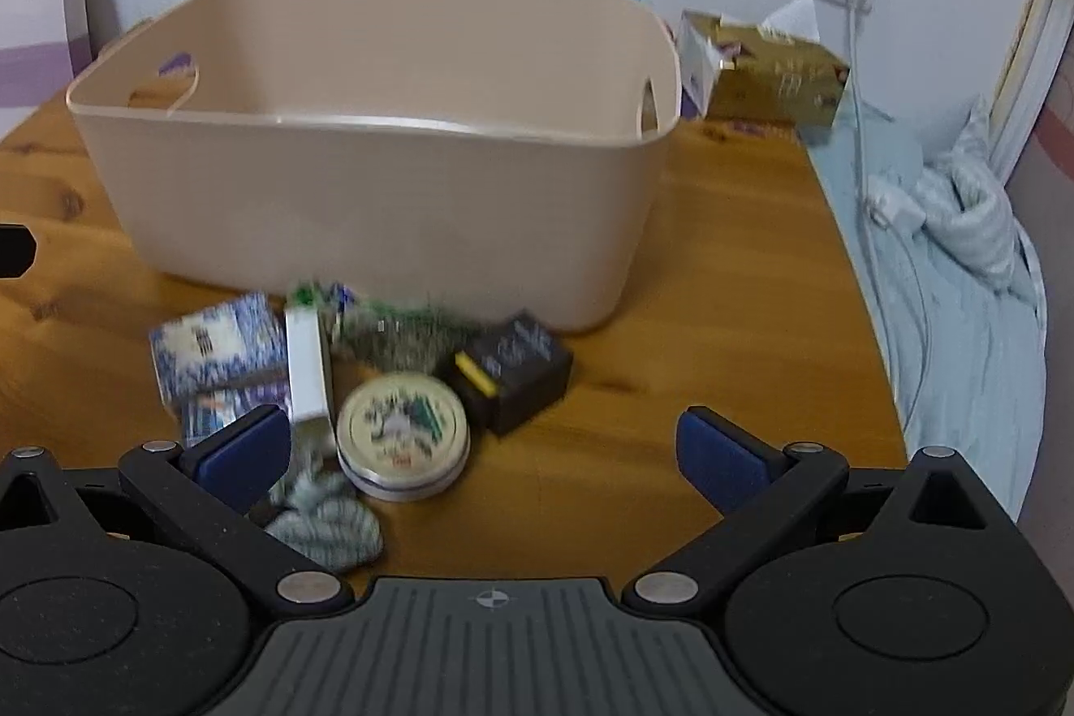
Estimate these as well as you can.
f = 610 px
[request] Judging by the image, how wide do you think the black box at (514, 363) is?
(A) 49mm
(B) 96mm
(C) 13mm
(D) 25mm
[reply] (A) 49mm
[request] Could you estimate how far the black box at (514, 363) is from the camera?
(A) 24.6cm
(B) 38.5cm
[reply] (A) 24.6cm
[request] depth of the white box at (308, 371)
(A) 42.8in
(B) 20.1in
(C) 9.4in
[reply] (C) 9.4in
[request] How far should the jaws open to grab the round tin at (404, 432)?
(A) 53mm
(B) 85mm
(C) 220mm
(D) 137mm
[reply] (A) 53mm
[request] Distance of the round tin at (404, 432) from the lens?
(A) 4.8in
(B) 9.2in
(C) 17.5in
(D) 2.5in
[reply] (B) 9.2in
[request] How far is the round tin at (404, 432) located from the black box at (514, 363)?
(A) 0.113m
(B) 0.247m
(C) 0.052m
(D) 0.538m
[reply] (C) 0.052m
